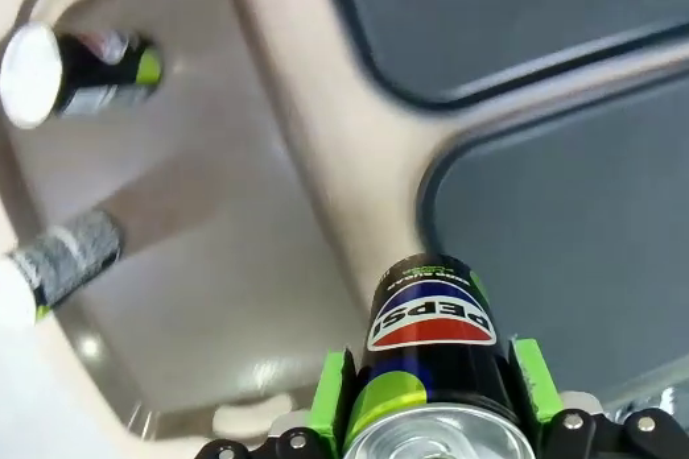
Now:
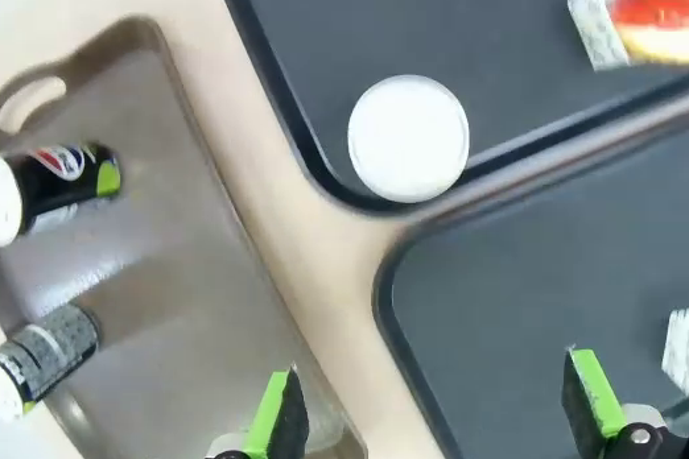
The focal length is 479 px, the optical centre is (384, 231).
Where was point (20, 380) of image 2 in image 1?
[36, 283]
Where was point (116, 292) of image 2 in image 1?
[145, 192]
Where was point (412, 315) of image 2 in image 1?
[454, 224]
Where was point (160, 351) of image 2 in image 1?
[186, 256]
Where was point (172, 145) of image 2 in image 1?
[216, 39]
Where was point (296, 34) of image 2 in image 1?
out of view
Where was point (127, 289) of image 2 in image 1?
[157, 189]
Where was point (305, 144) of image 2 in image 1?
[356, 40]
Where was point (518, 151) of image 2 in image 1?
[566, 64]
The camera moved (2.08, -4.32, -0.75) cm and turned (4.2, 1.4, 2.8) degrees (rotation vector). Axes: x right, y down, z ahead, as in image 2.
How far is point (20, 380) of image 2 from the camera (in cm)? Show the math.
Same point in image 1: (36, 283)
Lens distortion: too large to triangulate
Estimated depth ≈ 26.2 cm
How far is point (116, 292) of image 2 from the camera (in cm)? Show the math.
Same point in image 1: (145, 192)
Lens distortion: too large to triangulate
Estimated depth ≈ 32.7 cm
